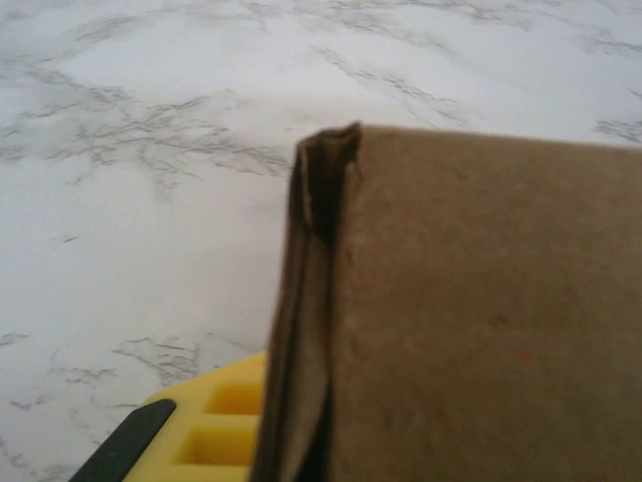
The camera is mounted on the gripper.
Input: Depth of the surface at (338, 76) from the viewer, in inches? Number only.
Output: 10.6
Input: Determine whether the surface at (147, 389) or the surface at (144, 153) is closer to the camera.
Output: surface at (147, 389)
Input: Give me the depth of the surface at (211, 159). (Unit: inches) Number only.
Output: 9.0
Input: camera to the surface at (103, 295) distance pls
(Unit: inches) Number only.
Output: 7.3
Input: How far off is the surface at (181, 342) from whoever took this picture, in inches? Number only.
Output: 7.0
